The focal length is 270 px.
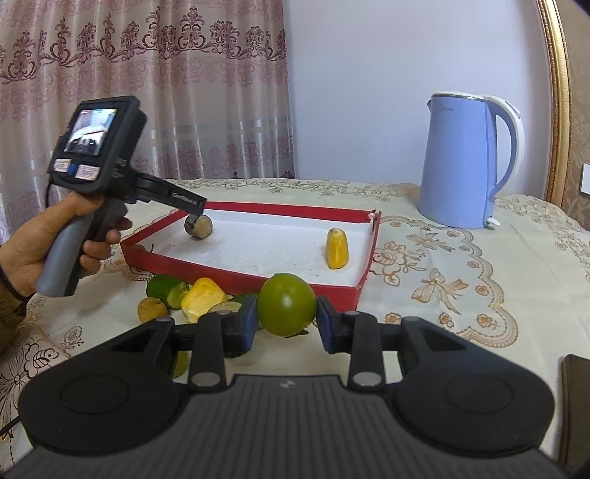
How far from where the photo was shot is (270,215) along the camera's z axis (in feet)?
1.451

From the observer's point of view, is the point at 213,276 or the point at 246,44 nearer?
the point at 213,276

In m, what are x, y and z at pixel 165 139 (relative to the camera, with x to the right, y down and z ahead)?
(-0.518, -0.402, 1.047)

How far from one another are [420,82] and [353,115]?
0.365 m

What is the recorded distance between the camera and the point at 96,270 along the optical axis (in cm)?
21.5

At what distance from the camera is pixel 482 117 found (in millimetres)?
335

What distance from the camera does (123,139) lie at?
18.4 centimetres

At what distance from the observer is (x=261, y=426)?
1.68 inches

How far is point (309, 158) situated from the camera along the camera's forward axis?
4.682 ft

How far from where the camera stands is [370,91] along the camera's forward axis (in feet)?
3.487

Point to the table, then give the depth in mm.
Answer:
(460, 265), 299 mm

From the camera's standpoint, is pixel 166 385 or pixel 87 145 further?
pixel 87 145

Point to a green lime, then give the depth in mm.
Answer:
(287, 304), 127 mm

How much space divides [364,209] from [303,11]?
4.098ft

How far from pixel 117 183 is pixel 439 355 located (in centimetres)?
24.4

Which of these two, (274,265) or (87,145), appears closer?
(87,145)

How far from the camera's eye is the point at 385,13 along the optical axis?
0.849 m

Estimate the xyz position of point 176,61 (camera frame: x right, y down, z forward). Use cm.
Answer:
(-47.7, -74.4, 95.4)

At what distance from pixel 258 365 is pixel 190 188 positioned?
2.002 feet
